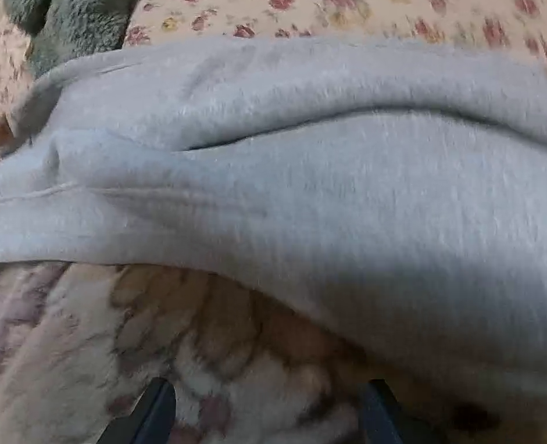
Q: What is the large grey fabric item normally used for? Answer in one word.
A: Wearing
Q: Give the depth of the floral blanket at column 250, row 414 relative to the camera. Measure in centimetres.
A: Roughly 12.7 centimetres.
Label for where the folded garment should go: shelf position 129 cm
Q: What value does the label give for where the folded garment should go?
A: 129 cm
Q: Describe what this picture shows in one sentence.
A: A light grey piece of clothing lies spread across patterned, floral bedding, with a fuzzy grey-green item at the top left and the dark tips of your gripper at the bottom.
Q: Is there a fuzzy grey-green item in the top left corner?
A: Yes, there is.
